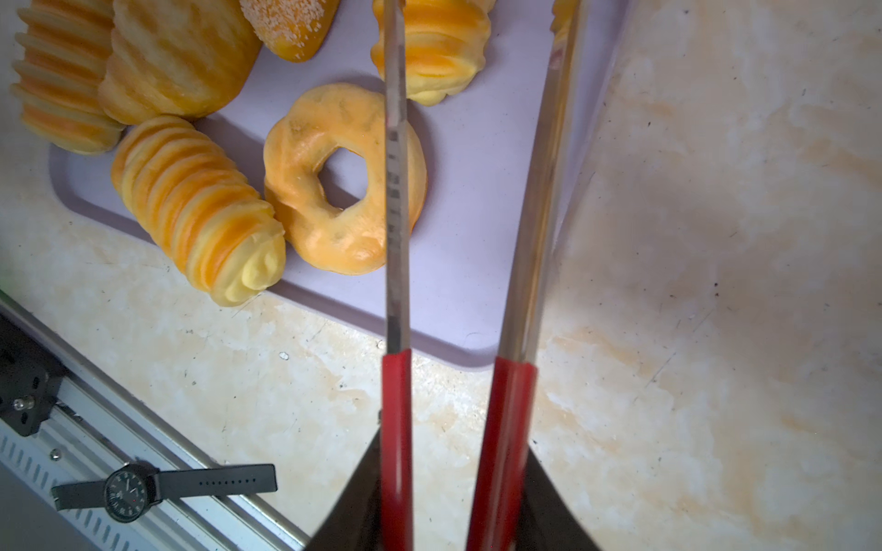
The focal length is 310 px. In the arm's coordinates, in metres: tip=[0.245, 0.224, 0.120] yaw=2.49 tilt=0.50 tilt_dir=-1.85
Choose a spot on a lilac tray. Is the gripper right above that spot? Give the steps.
Lilac tray: pixel (476, 131)
Where the gripper would land: (443, 445)
Gap right in the picture ≈ 0.001 m
Gap up in the picture ≈ 0.129 m
Picture right, in the arm's axes = (cos(yaw), sin(yaw)) = (cos(2.49), sin(2.49)) = (-0.795, 0.606)
Picture up, in the arm's axes = (-sin(yaw), cos(yaw)) = (-0.606, -0.795)
Move = gap right · picture right + gap up · picture up = 0.001 · (-0.795, 0.606) + 0.129 · (-0.606, -0.795) = (-0.079, -0.102) m
Target = tip + move = (0.245, 0.224) + (-0.079, -0.102) = (0.166, 0.122) m
Distance to move = √((-0.079)² + (-0.102)²) = 0.129 m
Lined up (within 0.02 m)? 0.129 ≥ 0.02, so no
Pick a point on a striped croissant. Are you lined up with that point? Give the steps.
Striped croissant: pixel (185, 192)
Where the gripper would land: (443, 445)
Gap right in the picture ≈ -0.156 m
Gap up in the picture ≈ 0.090 m
Picture right, in the arm's axes = (cos(yaw), sin(yaw)) = (cos(2.49), sin(2.49)) = (-0.795, 0.606)
Picture up, in the arm's axes = (-sin(yaw), cos(yaw)) = (-0.606, -0.795)
Move = gap right · picture right + gap up · picture up = -0.156 · (-0.795, 0.606) + 0.090 · (-0.606, -0.795) = (0.069, -0.166) m
Target = tip + move = (0.245, 0.224) + (0.069, -0.166) = (0.314, 0.058) m
Distance to move = √(0.069² + (-0.166)²) = 0.180 m
Lined up (within 0.02 m)? 0.180 ≥ 0.02, so no
